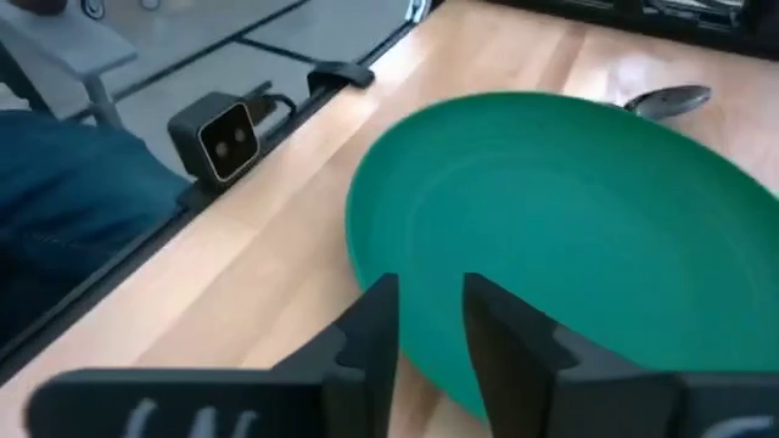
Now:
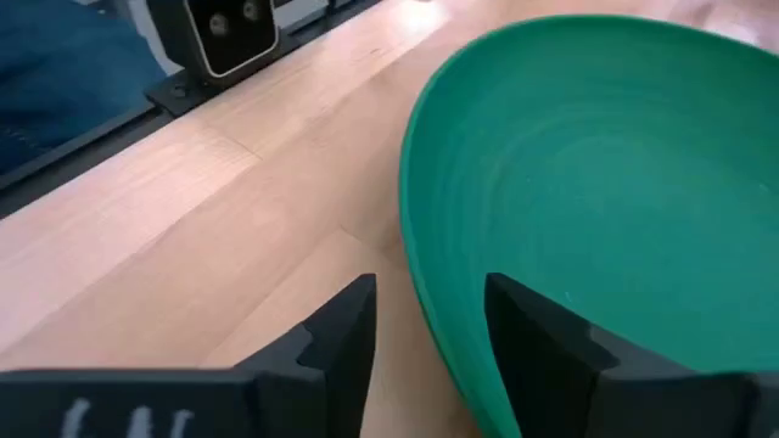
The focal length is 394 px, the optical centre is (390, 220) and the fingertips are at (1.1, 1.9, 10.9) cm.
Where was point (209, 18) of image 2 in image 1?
[216, 145]
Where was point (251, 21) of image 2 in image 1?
[241, 142]
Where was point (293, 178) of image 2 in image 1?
[283, 238]
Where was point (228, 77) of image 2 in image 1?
[230, 179]
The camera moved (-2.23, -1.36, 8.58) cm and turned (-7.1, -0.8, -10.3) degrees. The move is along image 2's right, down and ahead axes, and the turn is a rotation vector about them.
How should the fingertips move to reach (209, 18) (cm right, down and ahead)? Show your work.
Same point in image 1: (216, 145)
Lens distortion: small
Without the rotation = (216, 145) rotated by (7.1, 0.8, 10.3) degrees = (237, 63)
Parallax in y = 63 - 18 = 45 px
Pixels from centre = 63 - 220 = -157 px
Depth = (focal length * move down - pixels from centre * move ahead) / parallax = (394 * (-1.36) - (-157) * 8.58) / 45 = (-535.84 - (-1347.06)) / 45 = 811.22 / 45 = 18.0 cm
Right of the camera = (x - centre x) * depth / focal length = (209 - 390) * 18.0 / 394 = -8.3 cm
Down from the camera = (y - centre y) * depth / focal length = (18 - 220) * 18.0 / 394 = -9.2 cm
From the fingertips = (right, down, depth) - fingertips = (-8.3, -9.2, 18.0) - (1.1, 1.9, 10.9) = (-9.4, -11.1, 7.1) cm
Is that point where the fingertips would close? no
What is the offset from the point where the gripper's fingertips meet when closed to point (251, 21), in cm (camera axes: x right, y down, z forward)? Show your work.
Same point in image 1: (241, 142)
Lens distortion: small
Without the rotation = (241, 142) rotated by (7.1, 0.8, 10.3) degrees = (263, 64)
Parallax in y = 64 - 21 = 43 px
Pixels from centre = 64 - 220 = -156 px
Depth = (focal length * move down - pixels from centre * move ahead) / parallax = (394 * (-1.36) - (-156) * 8.58) / 43 = (-535.84 - (-1338.48)) / 43 = 802.64 / 43 = 18.7 cm
Right of the camera = (x - centre x) * depth / focal length = (251 - 390) * 18.7 / 394 = -6.6 cm
Down from the camera = (y - centre y) * depth / focal length = (21 - 220) * 18.7 / 394 = -9.4 cm
From the fingertips = (right, down, depth) - fingertips = (-6.6, -9.4, 18.7) - (1.1, 1.9, 10.9) = (-7.7, -11.3, 7.8) cm
Is that point where the fingertips would close? no
